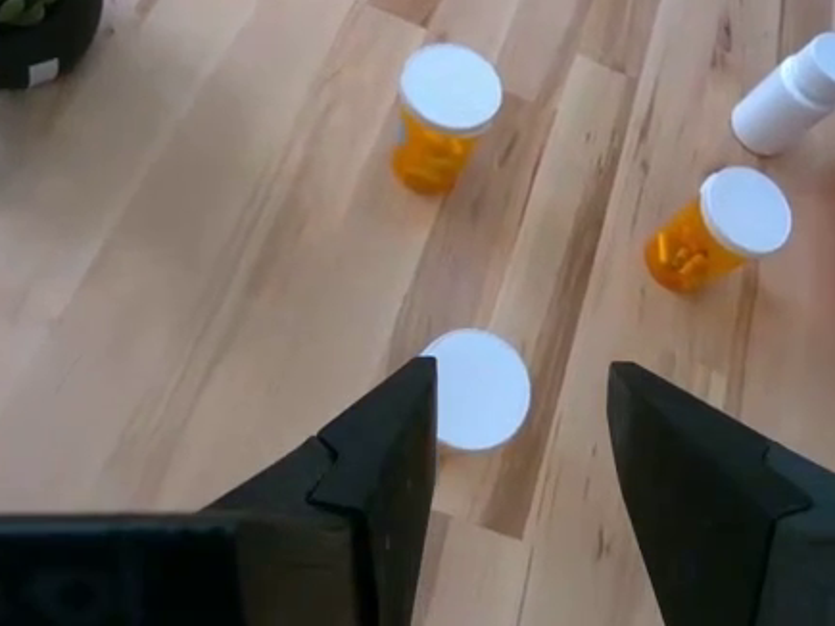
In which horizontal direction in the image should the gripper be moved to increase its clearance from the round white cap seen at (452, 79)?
right
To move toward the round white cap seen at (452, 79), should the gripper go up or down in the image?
up
